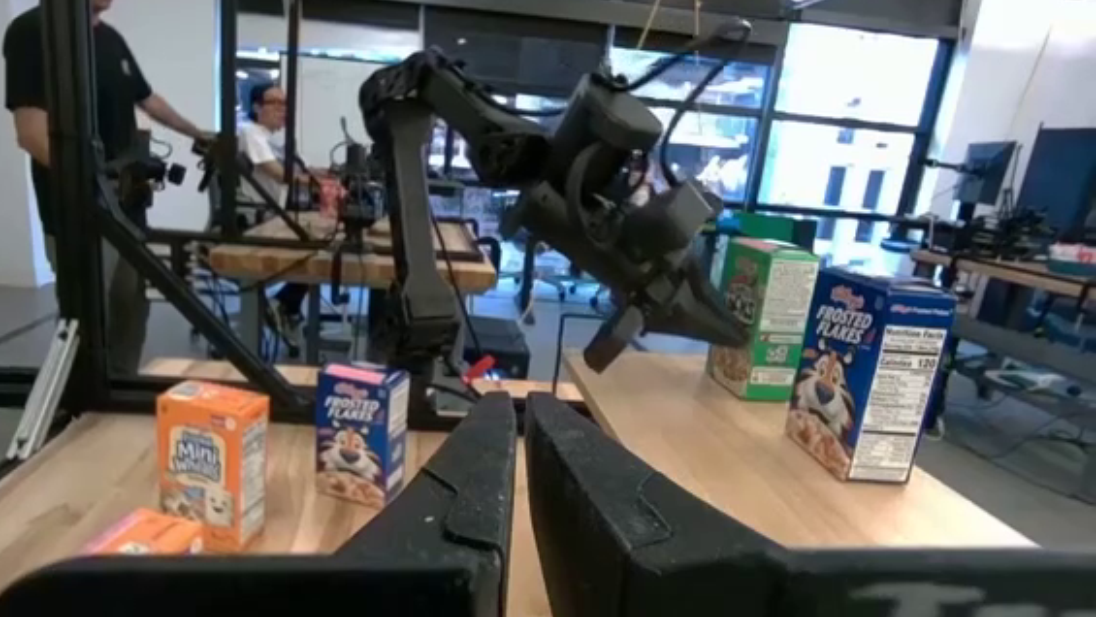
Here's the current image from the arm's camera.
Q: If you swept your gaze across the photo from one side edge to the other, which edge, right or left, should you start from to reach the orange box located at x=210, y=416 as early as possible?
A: left
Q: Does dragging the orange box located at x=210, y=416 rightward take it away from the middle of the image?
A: no
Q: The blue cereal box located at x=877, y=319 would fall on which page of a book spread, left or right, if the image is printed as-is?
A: right
